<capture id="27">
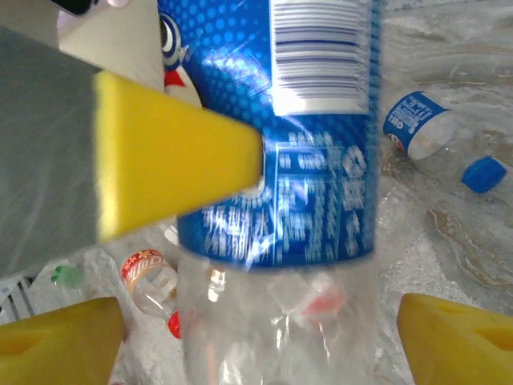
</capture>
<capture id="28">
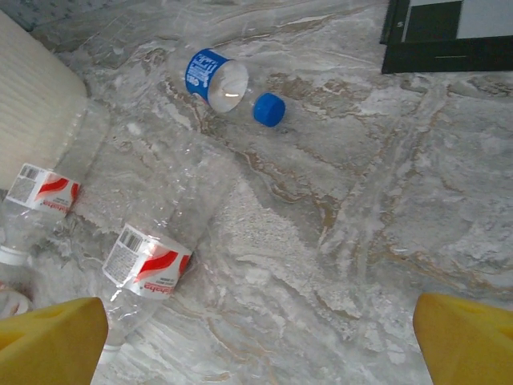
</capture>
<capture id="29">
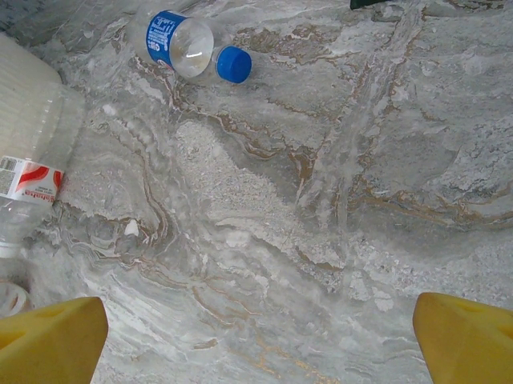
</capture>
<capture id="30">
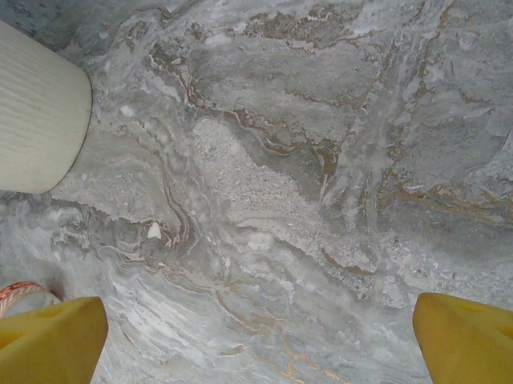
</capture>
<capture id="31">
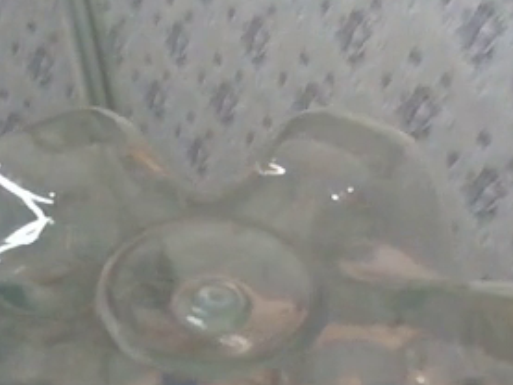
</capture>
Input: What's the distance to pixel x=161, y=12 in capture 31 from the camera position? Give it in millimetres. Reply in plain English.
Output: Looks like 806 mm.
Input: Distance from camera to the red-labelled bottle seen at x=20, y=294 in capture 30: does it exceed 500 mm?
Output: No.
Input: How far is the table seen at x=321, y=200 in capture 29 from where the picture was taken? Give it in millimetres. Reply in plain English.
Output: Roughly 250 mm from the viewpoint.
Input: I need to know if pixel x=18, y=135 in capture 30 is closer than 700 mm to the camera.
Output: Yes.
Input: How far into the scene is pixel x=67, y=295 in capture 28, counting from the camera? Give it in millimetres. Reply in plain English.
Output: It's 368 mm away.
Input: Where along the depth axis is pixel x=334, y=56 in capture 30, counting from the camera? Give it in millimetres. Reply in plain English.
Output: That's 258 mm.
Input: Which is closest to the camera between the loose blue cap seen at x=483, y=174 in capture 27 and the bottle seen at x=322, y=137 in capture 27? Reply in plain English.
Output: Pretty sure it's the bottle.
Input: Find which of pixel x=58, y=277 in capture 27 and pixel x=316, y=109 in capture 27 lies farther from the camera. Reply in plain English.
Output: Pixel x=58, y=277 in capture 27 sits farther back.
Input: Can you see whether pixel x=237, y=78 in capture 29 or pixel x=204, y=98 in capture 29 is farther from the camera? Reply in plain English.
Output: I think pixel x=204, y=98 in capture 29.
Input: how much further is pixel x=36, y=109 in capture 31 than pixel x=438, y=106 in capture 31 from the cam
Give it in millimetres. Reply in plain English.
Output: Pixel x=36, y=109 in capture 31 is 238 mm farther back.
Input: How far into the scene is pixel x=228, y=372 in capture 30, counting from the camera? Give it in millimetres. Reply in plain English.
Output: Approximately 252 mm.
